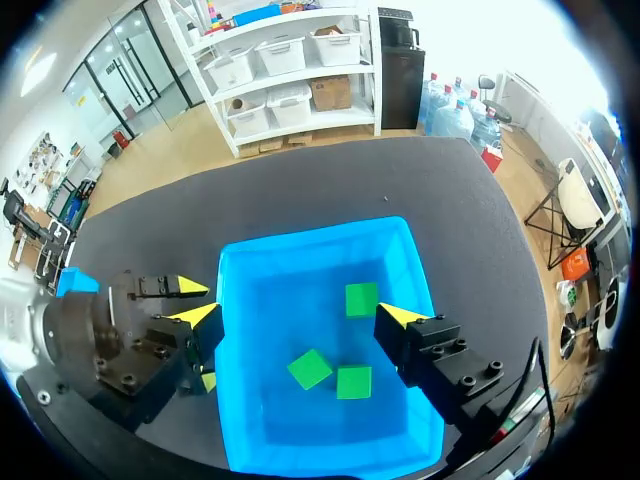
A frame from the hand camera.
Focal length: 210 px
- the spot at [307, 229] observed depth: 10.4 inches
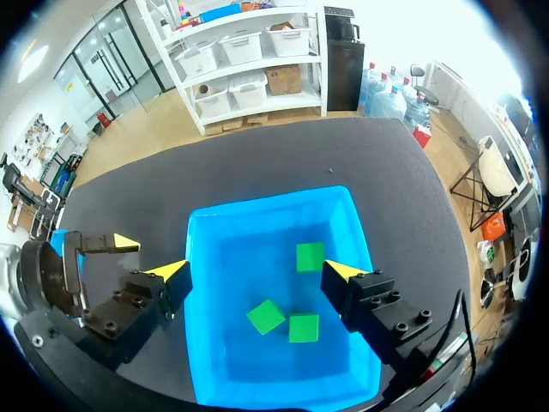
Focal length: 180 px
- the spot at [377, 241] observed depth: 7.9 inches
